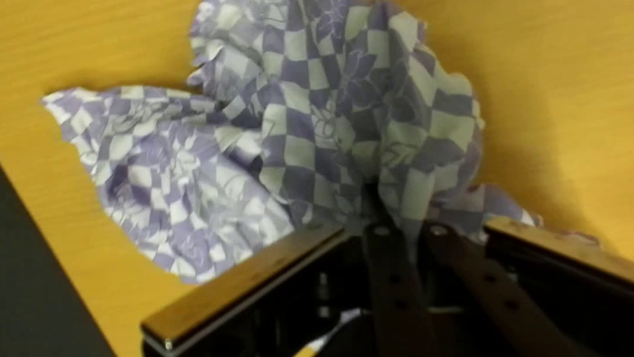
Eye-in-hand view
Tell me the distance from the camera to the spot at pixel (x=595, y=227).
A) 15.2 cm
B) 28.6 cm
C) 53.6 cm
B)
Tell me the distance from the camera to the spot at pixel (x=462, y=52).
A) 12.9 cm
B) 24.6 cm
B)
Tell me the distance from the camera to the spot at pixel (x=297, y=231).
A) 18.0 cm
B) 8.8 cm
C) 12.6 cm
C)
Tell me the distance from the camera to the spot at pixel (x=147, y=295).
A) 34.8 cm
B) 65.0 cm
A)
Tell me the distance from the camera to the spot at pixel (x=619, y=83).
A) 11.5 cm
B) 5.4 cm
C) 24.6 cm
C)
